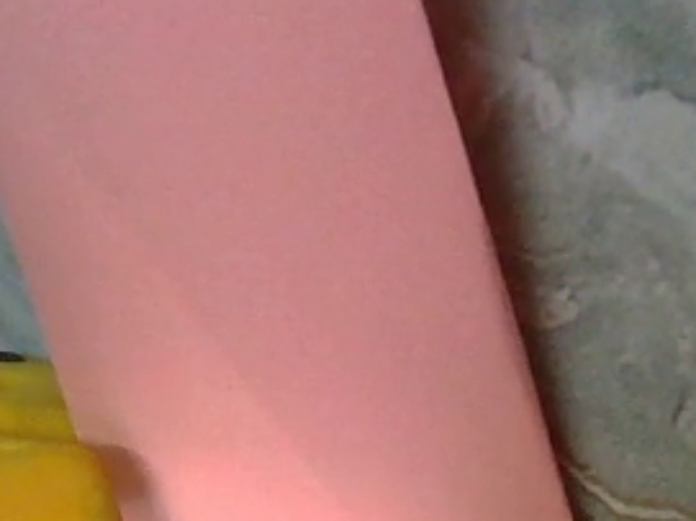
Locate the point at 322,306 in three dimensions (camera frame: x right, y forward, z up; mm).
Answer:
(-2, 87, -4)

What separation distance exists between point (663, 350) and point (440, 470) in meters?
0.03

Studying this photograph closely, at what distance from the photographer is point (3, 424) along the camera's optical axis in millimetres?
154

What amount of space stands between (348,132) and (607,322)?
0.02 m

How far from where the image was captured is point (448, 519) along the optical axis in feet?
0.27

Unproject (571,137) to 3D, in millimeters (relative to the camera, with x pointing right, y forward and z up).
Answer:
(15, 64, 8)

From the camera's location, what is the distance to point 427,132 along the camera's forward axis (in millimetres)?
71

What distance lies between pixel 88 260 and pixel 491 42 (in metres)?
0.07

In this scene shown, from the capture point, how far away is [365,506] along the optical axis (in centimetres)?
9.2

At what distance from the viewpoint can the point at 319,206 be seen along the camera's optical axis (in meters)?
0.08

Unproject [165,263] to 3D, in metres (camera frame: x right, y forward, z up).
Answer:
(-0.018, 0.106, 0.000)

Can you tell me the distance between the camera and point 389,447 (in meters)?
0.09

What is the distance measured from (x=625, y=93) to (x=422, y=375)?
0.03 meters

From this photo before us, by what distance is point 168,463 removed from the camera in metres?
0.12

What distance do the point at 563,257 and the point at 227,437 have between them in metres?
0.05

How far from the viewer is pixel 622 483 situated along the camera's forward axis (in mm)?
70

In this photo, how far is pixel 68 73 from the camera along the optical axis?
0.11 metres
